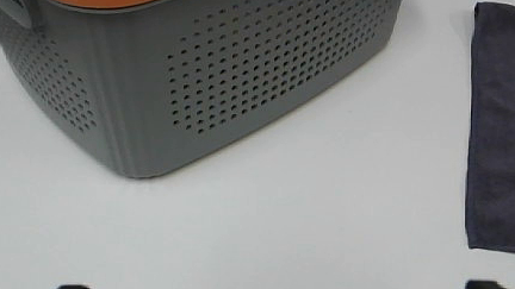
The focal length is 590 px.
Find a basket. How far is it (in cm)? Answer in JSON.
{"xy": [160, 56], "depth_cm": 37.9}
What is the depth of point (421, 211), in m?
0.465
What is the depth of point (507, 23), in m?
0.637
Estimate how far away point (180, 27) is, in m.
0.372
